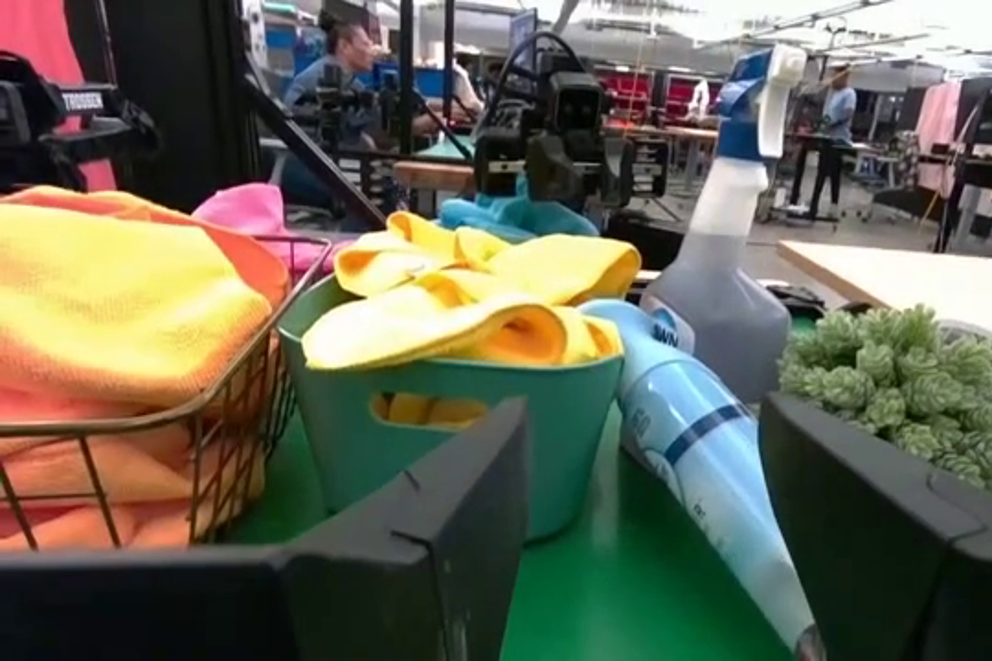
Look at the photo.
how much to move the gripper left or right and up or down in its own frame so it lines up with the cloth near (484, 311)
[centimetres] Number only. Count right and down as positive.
-6.1, 3.9
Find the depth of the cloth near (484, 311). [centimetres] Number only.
29.5
